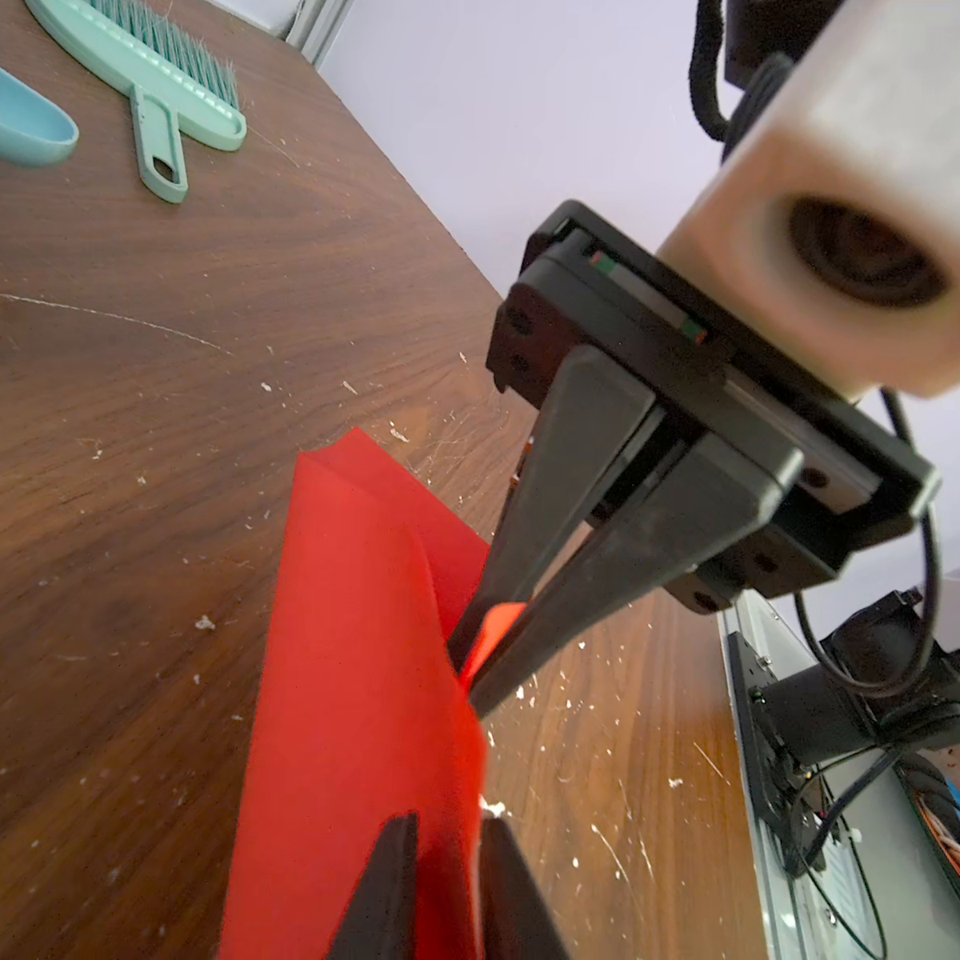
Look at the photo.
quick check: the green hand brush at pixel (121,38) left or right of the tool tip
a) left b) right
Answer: a) left
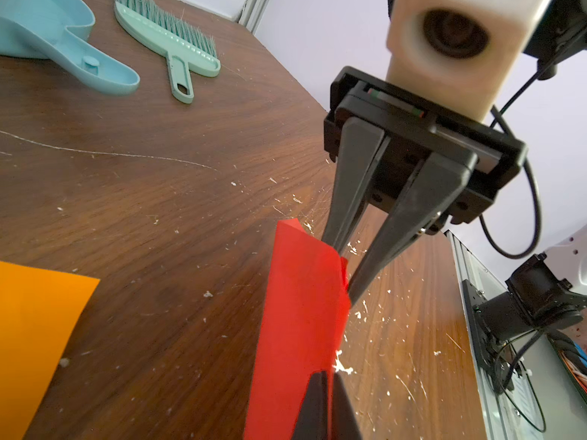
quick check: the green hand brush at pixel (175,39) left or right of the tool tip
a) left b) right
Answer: a) left
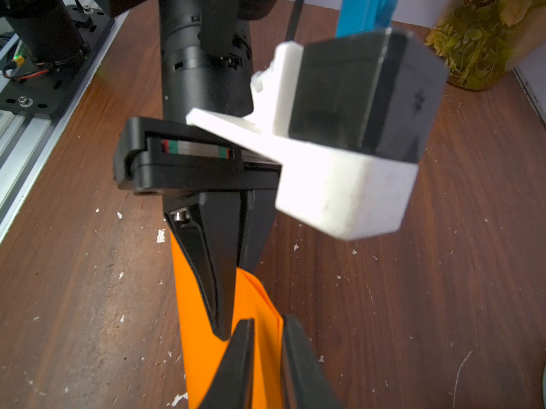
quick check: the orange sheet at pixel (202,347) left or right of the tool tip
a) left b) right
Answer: a) left
